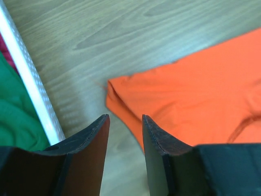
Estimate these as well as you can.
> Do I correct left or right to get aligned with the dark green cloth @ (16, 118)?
Left.
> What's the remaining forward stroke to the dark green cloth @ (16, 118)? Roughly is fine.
2 cm.
